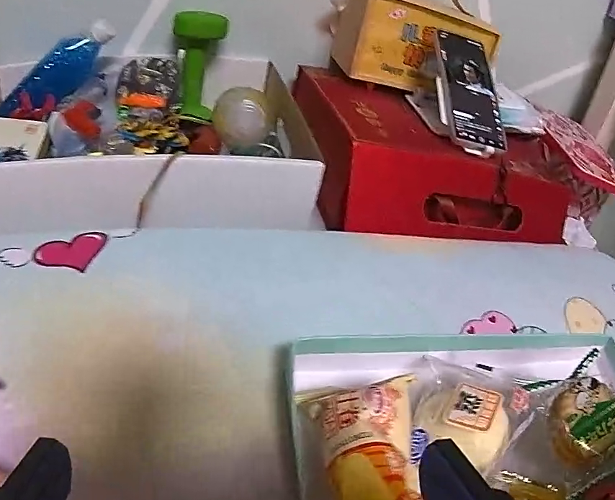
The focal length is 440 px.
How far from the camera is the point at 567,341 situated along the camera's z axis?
30.8 cm

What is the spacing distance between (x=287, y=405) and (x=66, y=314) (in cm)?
15.2

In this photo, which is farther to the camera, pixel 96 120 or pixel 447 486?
pixel 96 120

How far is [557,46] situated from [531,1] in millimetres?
106

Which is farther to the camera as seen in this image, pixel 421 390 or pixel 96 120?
pixel 96 120

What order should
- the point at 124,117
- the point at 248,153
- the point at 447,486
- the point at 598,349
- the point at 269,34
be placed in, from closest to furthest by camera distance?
the point at 447,486, the point at 598,349, the point at 248,153, the point at 124,117, the point at 269,34

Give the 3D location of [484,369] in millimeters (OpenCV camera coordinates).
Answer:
(126, 79, 286)

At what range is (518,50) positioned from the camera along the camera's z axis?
659 millimetres

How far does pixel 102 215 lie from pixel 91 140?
14.8cm

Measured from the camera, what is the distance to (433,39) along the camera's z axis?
0.50 metres

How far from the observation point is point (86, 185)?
0.33m

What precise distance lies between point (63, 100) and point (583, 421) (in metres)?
0.61

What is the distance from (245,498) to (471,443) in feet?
0.39

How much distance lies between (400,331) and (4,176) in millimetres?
341

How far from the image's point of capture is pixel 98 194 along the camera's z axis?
340 mm

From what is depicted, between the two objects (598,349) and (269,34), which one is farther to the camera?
(269,34)

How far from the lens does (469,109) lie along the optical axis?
47.6cm

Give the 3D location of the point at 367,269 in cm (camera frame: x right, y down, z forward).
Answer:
(4.8, 1.5, 35.4)

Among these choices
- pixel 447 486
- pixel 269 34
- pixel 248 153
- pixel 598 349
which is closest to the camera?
pixel 447 486

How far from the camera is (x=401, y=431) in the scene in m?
0.19

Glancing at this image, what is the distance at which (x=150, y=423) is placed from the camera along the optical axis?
0.694 ft

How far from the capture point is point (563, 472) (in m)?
0.20

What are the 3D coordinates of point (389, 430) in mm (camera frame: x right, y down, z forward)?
(39, 79, 186)
